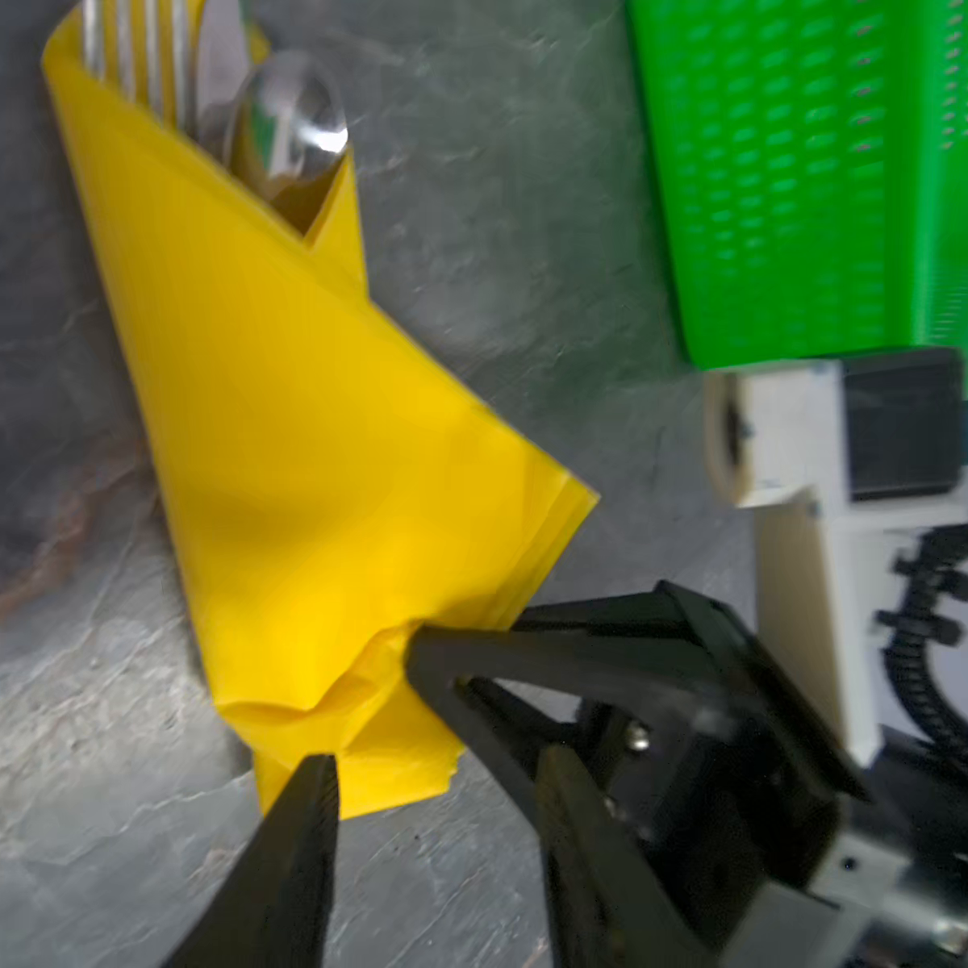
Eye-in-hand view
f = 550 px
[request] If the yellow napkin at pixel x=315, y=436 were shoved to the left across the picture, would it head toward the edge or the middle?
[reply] the edge
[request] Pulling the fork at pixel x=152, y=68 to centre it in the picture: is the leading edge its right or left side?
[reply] right
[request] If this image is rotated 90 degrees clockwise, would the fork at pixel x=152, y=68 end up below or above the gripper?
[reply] above
